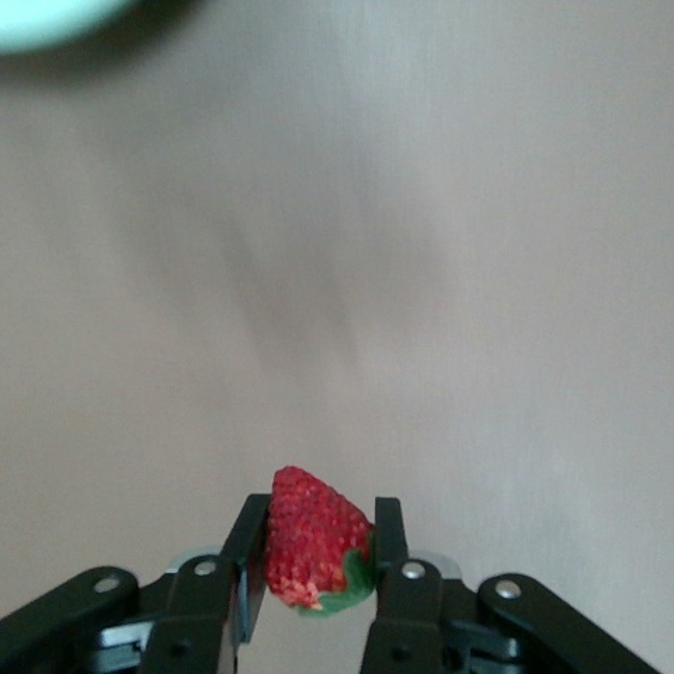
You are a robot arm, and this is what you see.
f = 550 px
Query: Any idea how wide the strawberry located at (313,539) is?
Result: Roughly 2.6 centimeters.
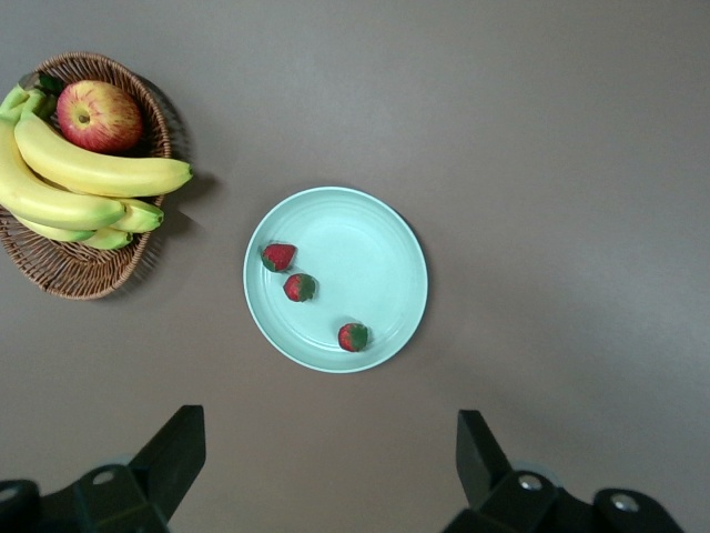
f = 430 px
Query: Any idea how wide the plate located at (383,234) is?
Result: Roughly 19.9 centimeters.
